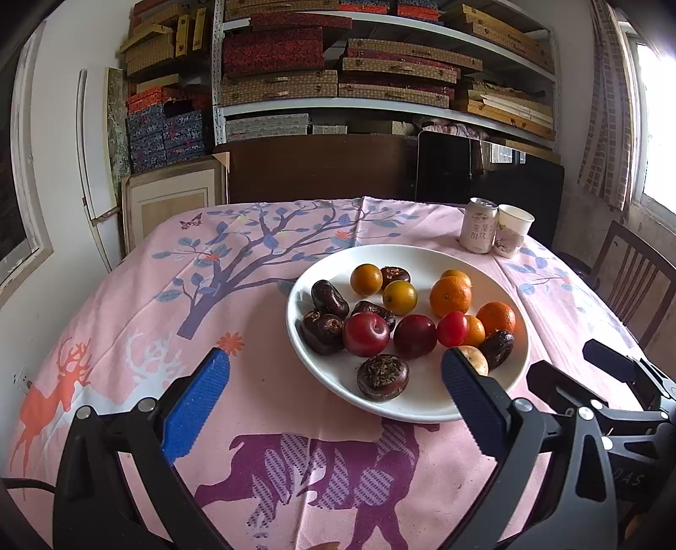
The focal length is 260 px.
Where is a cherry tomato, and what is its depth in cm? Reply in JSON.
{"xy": [364, 331], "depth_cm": 20.1}
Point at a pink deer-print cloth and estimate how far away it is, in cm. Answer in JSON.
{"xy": [287, 466], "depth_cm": 15.1}
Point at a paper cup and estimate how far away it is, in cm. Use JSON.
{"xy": [515, 222], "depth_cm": 36.1}
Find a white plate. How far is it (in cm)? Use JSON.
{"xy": [426, 400], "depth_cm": 18.8}
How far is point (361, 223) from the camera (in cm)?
50.0
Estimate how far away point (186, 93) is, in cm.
110.6
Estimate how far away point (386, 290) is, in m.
0.268
